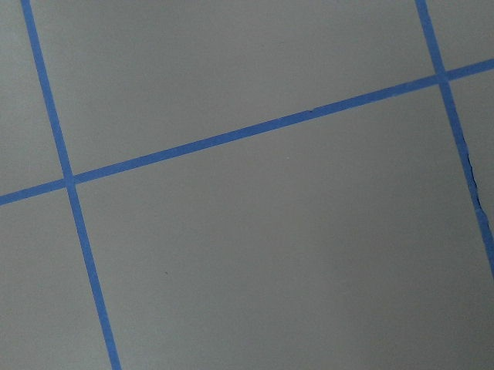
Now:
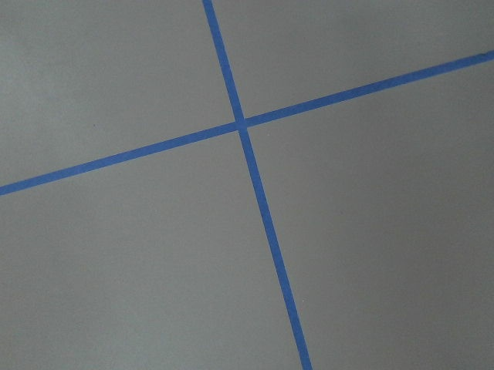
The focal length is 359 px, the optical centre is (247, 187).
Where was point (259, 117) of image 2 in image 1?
[87, 174]
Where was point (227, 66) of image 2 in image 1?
[56, 121]
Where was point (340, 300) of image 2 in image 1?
[165, 364]
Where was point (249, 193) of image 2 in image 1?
[76, 252]
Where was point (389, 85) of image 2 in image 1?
[217, 143]
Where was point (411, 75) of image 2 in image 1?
[239, 133]
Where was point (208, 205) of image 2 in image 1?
[35, 263]
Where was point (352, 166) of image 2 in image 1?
[179, 226]
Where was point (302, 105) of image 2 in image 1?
[130, 163]
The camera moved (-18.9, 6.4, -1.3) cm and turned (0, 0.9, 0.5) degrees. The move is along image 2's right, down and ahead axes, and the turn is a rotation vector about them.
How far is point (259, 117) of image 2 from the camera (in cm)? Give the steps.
Same point in image 1: (87, 174)
Lens distortion: small
Without the rotation = (87, 174) rotated by (0, -0.9, -0.5) degrees = (80, 175)
Shift in x = 80 − 259 = -179 px
Pixels from centre = 80 − 247 = -167 px
Depth = (focal length × move right − pixels from centre × move ahead) ÷ shift = (359 × (-18.9) − (-167) × (-1.3)) ÷ (-179) = (-6785.1 − 217.1) ÷ (-179) = -7002.2 ÷ (-179) = 39.1 cm
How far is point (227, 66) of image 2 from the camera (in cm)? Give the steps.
Same point in image 1: (56, 121)
Lens distortion: small
Without the rotation = (56, 121) rotated by (0, -0.9, -0.5) degrees = (48, 122)
Shift in x = 48 − 227 = -179 px
Pixels from centre = 48 − 247 = -199 px
Depth = (focal length × move right − pixels from centre × move ahead) ÷ shift = (359 × (-18.9) − (-199) × (-1.3)) ÷ (-179) = (-6785.1 − 258.7) ÷ (-179) = -7043.8 ÷ (-179) = 39.4 cm
